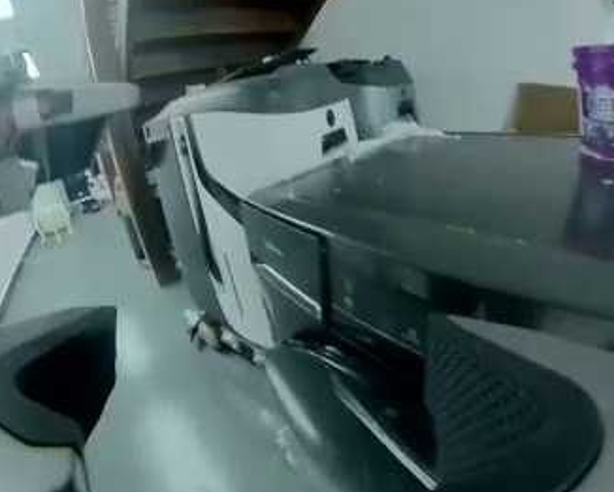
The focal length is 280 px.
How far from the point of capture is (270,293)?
0.476 metres

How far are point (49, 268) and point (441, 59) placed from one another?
11.583 ft

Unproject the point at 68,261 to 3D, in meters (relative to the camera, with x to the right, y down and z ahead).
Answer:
(-2.299, 0.265, 2.276)

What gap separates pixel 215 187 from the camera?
0.733 metres

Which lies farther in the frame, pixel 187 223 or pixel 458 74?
pixel 458 74

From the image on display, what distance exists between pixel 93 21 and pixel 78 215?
145.71 inches

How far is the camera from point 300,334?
1.432ft

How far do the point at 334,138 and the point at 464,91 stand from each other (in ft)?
3.221

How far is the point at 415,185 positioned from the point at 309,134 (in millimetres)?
387

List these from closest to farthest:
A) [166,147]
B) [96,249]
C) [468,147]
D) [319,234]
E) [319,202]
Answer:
[319,234]
[319,202]
[468,147]
[166,147]
[96,249]

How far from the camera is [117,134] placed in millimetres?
1282

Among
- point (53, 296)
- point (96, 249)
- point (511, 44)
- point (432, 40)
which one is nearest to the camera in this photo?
point (511, 44)

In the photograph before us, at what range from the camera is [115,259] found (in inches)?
87.69

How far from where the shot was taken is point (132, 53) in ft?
3.425

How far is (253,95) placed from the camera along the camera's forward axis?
0.602 metres

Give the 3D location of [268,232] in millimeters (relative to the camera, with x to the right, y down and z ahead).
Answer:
(-54, -18, 398)

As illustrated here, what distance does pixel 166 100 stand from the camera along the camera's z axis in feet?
5.045

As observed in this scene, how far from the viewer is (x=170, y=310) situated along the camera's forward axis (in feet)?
5.173

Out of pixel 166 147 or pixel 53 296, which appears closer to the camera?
pixel 166 147

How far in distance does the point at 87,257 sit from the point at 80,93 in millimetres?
2923

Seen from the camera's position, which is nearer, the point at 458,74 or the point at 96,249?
the point at 458,74

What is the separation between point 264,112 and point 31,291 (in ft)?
8.627

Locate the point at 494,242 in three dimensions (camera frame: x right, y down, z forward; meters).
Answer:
(0.164, 0.003, 0.236)
